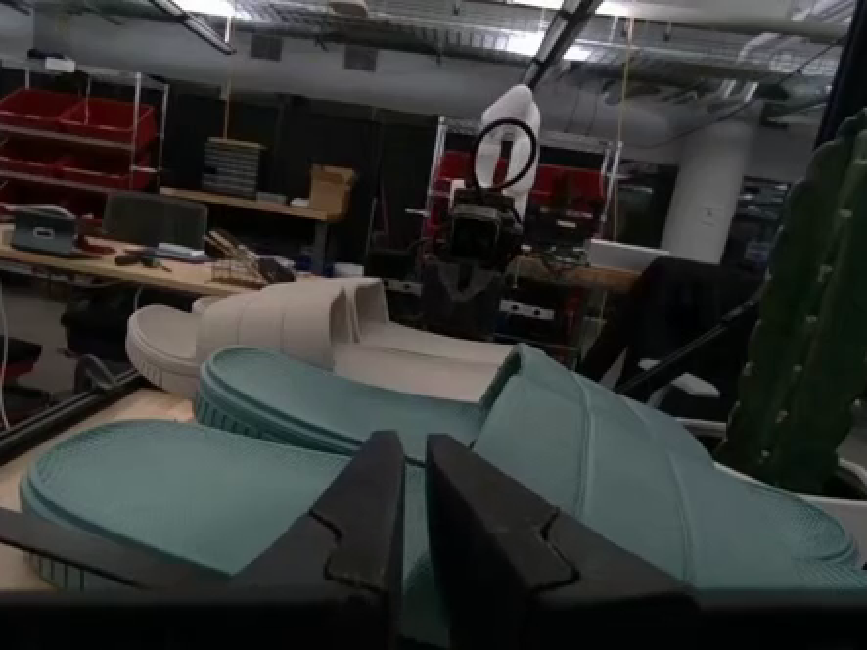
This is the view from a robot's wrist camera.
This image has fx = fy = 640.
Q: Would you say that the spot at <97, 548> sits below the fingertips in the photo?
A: Yes.
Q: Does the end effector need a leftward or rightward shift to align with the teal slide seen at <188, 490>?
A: The teal slide seen at <188, 490>? left.
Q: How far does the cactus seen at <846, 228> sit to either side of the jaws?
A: 28.7 cm to the right, roughly.
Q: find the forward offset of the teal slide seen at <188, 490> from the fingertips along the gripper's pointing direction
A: 6.2 cm along the approach axis.
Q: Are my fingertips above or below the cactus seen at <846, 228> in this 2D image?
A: The fingertips appear below the cactus seen at <846, 228> in the 2D image.
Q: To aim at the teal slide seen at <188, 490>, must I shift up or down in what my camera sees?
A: Go down to aim at the teal slide seen at <188, 490>.
